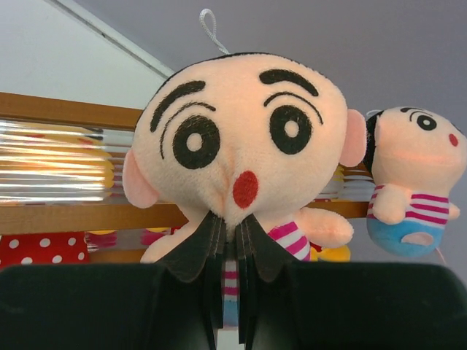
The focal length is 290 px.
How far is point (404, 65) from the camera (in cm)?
40.6
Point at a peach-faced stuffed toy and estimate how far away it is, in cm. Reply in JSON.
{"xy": [416, 158], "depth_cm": 28.7}
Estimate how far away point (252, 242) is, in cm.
9.4
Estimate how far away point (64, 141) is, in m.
0.228
